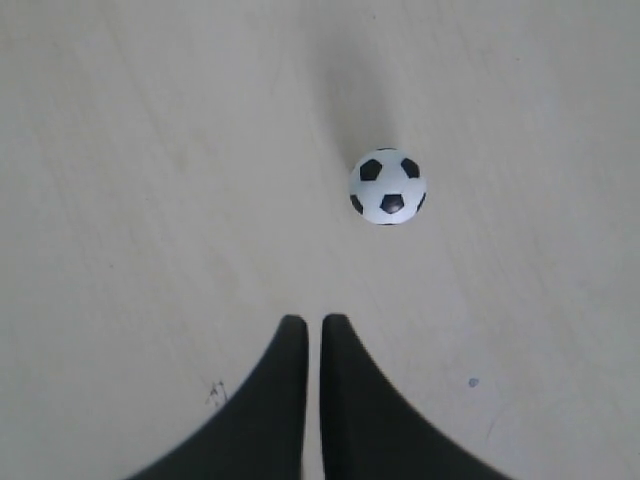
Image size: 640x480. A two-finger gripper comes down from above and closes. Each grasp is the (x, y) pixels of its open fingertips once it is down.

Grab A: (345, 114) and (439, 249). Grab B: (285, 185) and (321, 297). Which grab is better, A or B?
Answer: A

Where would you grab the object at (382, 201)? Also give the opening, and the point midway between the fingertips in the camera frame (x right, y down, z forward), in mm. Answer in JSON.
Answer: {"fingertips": [[357, 135], [404, 243]], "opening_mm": 57, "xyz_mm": [30, -14, 236]}

